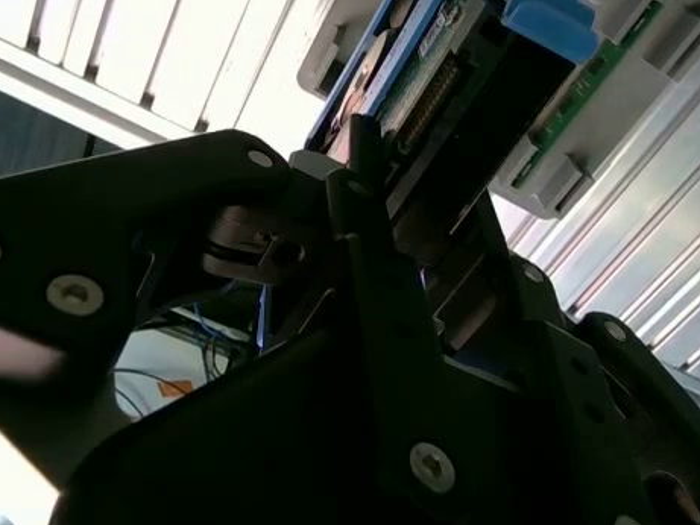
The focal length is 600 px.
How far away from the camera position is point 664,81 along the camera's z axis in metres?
0.367

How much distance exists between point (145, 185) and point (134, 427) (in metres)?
0.040

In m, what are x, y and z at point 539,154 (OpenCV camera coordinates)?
(0.120, -0.069, 0.373)

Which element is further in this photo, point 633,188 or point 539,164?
point 633,188

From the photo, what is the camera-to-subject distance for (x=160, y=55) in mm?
387

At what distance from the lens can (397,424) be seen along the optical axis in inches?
2.78

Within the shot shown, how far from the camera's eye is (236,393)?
7.4 cm

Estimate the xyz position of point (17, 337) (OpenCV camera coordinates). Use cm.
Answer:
(-3.6, 0.8, 6.6)

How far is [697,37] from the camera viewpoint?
335mm

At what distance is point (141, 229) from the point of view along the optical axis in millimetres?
88

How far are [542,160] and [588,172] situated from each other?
3.9 centimetres

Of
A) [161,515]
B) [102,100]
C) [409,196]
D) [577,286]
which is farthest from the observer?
[577,286]

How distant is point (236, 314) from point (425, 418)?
128.1 cm

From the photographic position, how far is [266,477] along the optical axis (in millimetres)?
67

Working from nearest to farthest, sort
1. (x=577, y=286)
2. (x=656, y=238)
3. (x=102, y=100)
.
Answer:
1. (x=102, y=100)
2. (x=656, y=238)
3. (x=577, y=286)

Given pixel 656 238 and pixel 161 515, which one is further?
pixel 656 238

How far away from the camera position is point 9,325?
2.57 inches

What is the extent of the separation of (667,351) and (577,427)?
0.478 m

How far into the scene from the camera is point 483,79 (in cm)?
11.8

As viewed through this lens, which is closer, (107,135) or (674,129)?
(674,129)

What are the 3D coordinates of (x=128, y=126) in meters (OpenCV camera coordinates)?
(-0.156, -0.096, 0.419)

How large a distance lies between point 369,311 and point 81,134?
139.9 cm

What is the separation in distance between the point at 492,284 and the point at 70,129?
54.55 inches
